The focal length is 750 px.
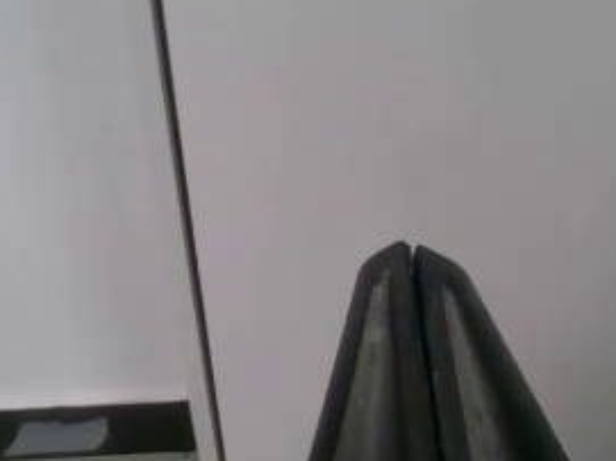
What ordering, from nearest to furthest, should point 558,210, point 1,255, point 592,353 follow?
point 558,210 < point 592,353 < point 1,255

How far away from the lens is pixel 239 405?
13.83 inches

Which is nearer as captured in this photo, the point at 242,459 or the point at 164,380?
the point at 242,459

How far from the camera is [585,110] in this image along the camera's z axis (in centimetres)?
28.1

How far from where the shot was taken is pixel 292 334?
0.33 m

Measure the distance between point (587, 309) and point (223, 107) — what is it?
20.3 centimetres

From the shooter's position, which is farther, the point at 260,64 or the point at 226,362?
the point at 226,362

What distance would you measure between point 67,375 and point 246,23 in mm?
663

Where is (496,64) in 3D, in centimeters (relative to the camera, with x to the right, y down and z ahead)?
(6.8, -5.9, 26.5)

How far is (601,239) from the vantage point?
32.2cm

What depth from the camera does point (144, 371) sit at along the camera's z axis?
0.82 metres

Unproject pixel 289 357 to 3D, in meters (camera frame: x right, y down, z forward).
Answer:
(-0.008, 0.059, 0.337)

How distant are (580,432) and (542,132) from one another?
208mm

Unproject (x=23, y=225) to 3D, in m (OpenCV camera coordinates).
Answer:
(-0.261, -0.003, 0.697)

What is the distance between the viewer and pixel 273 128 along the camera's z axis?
0.877ft

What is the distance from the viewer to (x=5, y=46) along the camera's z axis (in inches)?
23.51

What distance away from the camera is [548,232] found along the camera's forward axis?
31.5cm

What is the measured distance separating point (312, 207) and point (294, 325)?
0.06 m

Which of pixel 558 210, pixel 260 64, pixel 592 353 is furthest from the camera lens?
pixel 592 353

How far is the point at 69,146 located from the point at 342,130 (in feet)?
1.44

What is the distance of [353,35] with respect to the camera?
0.25m

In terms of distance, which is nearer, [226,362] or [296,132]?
[296,132]

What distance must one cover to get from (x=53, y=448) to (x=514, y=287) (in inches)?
27.71
